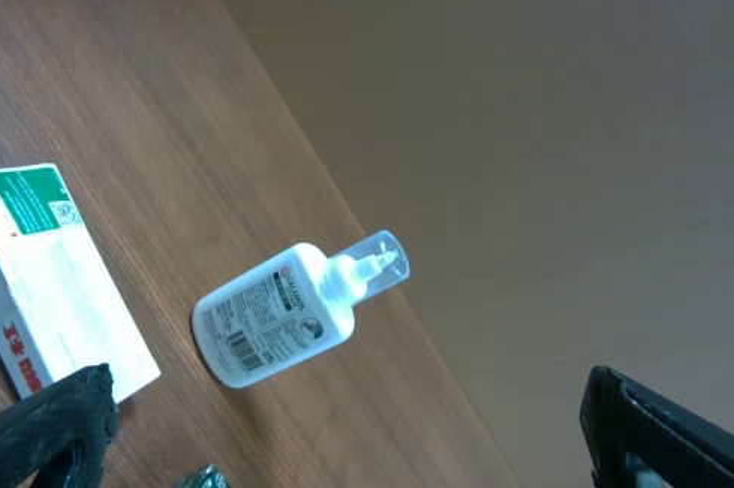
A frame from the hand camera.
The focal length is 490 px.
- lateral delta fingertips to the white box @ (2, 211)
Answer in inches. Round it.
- left: 6 inches
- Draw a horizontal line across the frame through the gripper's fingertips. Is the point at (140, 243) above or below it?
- above
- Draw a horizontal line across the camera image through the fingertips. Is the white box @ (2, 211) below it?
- no
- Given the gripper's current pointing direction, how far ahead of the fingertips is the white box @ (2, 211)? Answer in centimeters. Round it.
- 12 centimeters
